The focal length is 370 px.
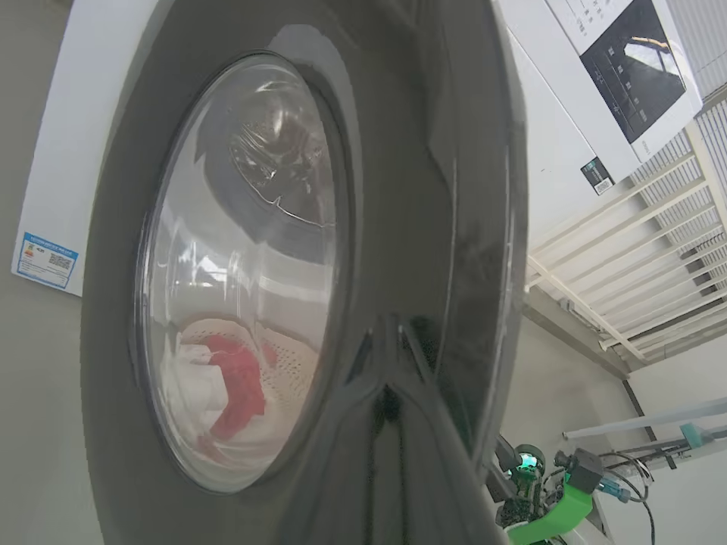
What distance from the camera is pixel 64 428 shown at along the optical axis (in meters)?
0.561

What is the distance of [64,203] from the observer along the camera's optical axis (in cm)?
44.9

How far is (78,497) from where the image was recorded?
527 millimetres

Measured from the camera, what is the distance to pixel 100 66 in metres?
0.354

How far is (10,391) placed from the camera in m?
0.541

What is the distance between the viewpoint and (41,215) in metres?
0.460

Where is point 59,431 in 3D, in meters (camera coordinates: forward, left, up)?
(0.555, 0.447, -0.234)

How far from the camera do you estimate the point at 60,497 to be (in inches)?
20.18

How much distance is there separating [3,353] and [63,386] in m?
0.095

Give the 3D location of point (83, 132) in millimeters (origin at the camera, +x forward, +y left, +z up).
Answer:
(392, 295, 148)

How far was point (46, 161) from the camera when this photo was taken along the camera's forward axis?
412mm

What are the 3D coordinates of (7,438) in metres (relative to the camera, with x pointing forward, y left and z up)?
(0.510, 0.486, -0.227)

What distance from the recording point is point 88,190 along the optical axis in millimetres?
438
